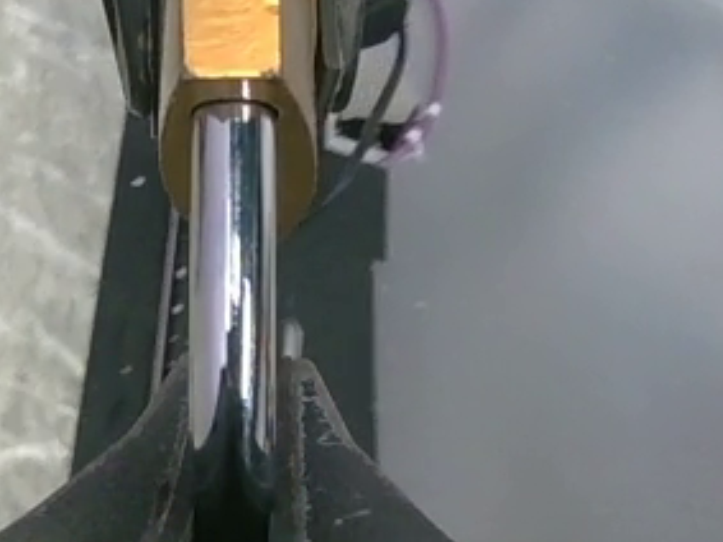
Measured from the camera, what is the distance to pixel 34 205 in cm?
48.7

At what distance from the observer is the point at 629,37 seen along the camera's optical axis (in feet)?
2.697

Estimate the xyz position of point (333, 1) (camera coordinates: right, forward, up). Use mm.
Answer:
(-4, 126, 34)

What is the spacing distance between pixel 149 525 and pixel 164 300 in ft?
1.397

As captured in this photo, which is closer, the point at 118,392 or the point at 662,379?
the point at 118,392

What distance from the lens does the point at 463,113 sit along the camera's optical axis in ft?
2.210

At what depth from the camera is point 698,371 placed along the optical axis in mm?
678

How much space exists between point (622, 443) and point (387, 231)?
191mm

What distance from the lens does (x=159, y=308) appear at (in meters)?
0.499

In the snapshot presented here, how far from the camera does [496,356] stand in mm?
592

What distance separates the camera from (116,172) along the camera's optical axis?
0.520 meters

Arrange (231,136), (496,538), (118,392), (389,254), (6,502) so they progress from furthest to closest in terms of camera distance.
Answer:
(389,254) → (496,538) → (118,392) → (6,502) → (231,136)

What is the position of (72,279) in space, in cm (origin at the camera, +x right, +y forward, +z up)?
(-14.1, 48.0, -0.4)

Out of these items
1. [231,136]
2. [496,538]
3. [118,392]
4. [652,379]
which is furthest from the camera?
[652,379]

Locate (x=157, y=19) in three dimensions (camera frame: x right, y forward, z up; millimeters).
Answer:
(-25, 120, 31)

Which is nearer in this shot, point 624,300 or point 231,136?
point 231,136

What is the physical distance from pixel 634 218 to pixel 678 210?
0.169 feet

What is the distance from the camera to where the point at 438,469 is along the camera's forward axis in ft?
1.757

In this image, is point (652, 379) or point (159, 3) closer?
point (159, 3)

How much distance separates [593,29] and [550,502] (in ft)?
1.327

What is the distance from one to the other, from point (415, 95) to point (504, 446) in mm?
235

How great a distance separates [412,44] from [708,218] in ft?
0.874

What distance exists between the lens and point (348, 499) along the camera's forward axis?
9.2 cm
